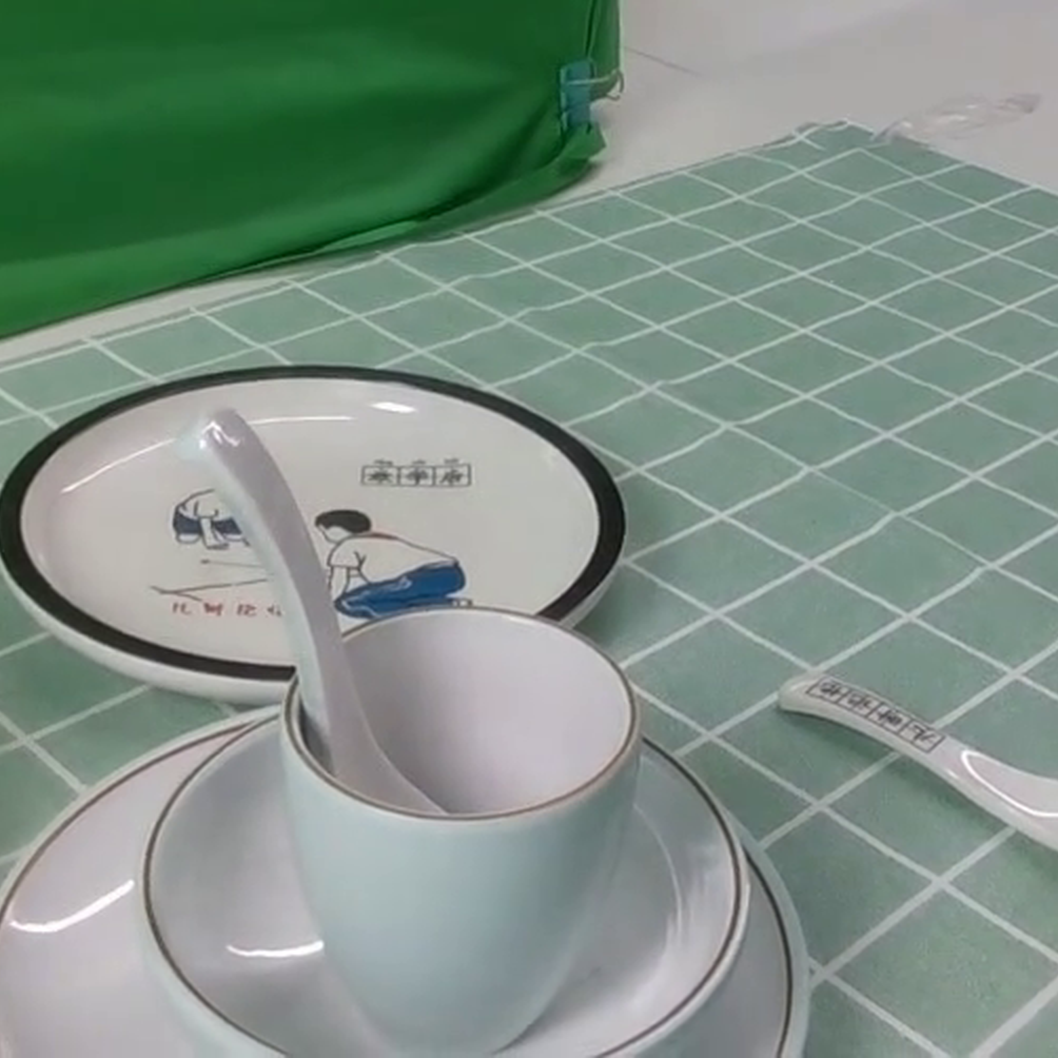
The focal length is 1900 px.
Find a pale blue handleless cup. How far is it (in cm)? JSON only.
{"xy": [454, 896], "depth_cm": 37.1}
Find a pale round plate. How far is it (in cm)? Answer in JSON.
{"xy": [454, 492], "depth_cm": 63.8}
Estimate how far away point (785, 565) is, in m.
0.629
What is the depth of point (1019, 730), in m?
0.557
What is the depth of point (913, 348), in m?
0.796
